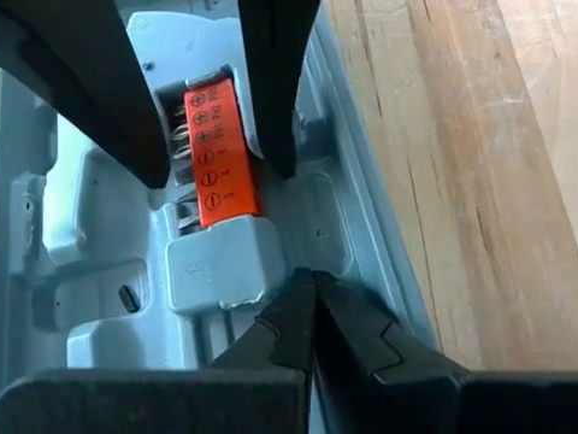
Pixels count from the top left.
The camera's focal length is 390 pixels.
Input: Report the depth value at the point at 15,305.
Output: ~11.6 cm
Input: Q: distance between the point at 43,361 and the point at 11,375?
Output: ~0.9 cm
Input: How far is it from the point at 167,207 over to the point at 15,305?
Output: ~5.6 cm
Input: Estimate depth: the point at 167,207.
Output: ~11.8 cm
